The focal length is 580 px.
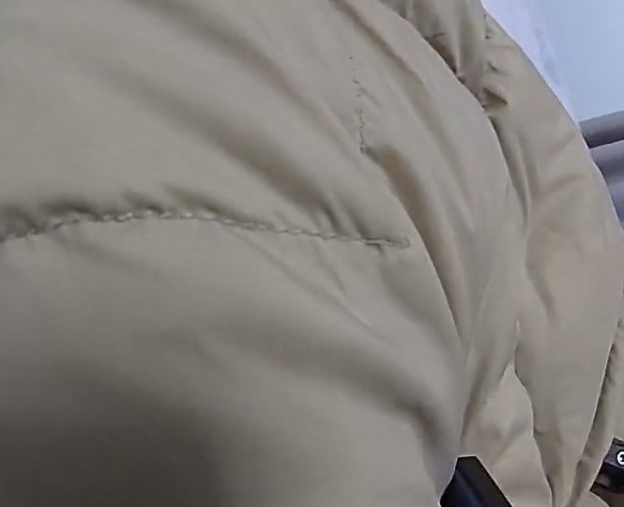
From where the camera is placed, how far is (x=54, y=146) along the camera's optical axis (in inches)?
2.70

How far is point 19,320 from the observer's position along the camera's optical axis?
0.062 m

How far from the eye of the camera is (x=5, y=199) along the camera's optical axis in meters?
0.066

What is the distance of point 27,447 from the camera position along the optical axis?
58 mm

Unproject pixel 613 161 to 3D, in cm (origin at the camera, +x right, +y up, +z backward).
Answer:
(61.0, 19.3, -105.2)

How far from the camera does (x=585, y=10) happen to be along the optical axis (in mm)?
1277

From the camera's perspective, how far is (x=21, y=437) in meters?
0.058

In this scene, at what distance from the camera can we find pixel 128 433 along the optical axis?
0.203 feet

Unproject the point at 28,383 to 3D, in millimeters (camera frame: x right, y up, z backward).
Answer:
(-33, -15, -60)

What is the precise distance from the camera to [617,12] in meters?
1.222

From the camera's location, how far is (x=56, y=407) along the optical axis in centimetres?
6.0
